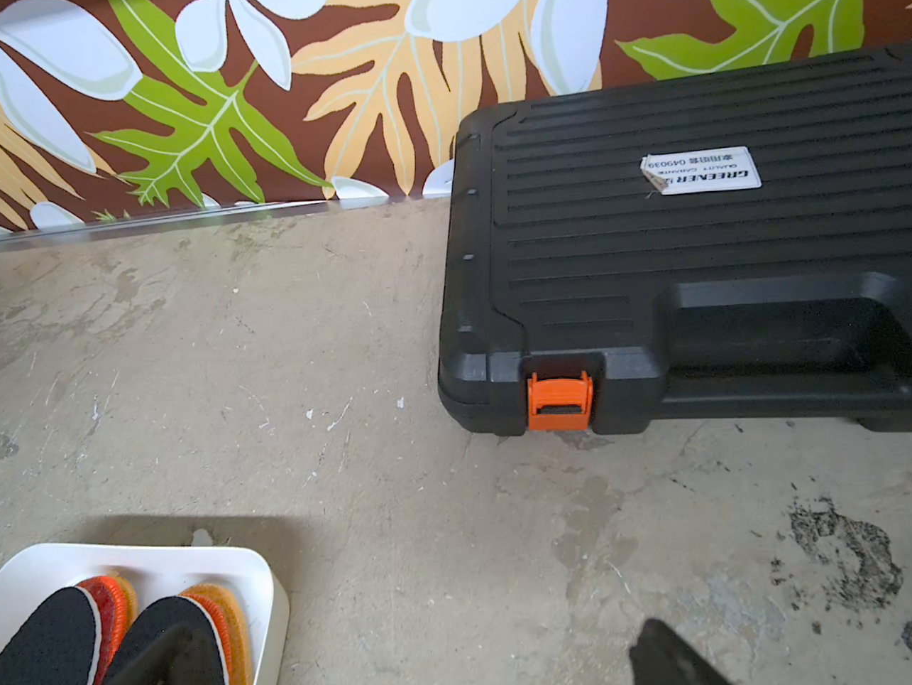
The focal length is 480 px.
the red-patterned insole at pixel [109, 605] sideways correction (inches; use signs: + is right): -7.1
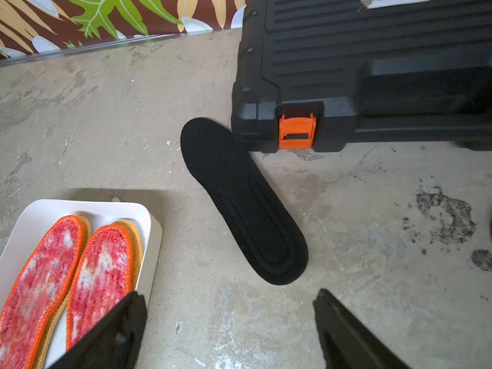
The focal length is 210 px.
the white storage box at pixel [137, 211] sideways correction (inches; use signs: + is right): -4.3
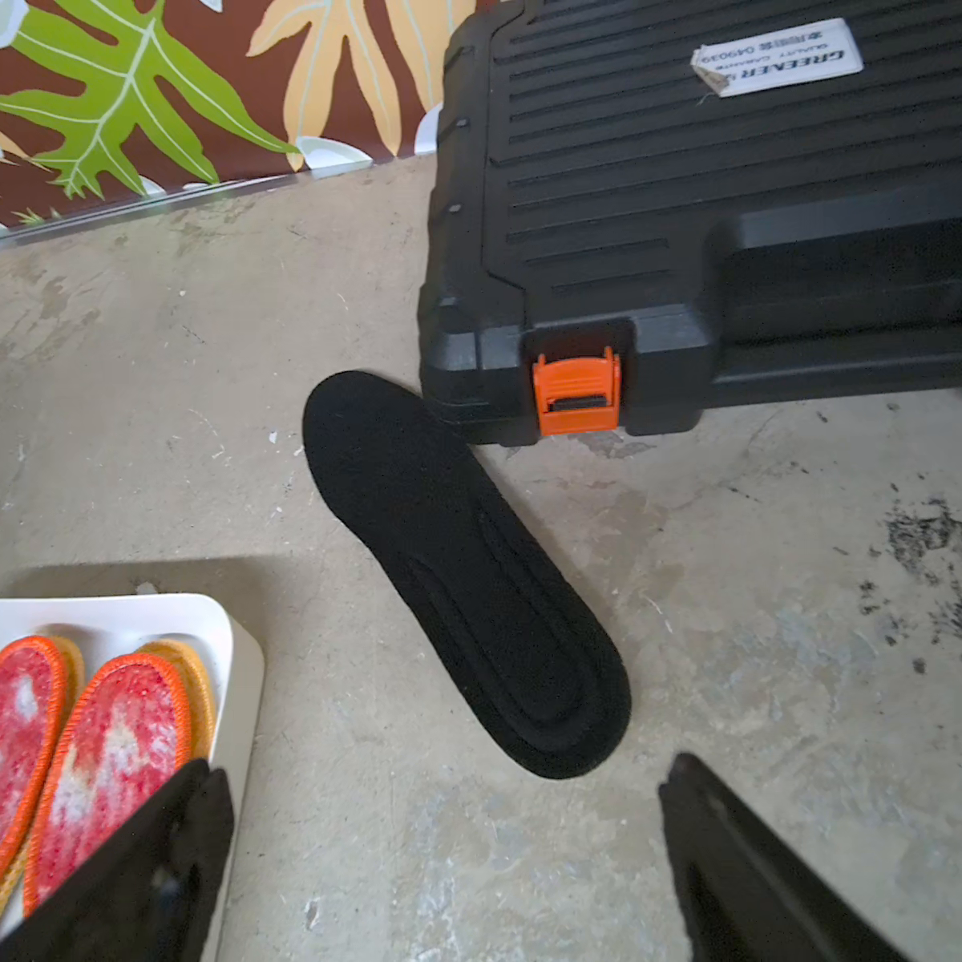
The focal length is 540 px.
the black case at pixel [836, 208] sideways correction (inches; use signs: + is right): 6.2
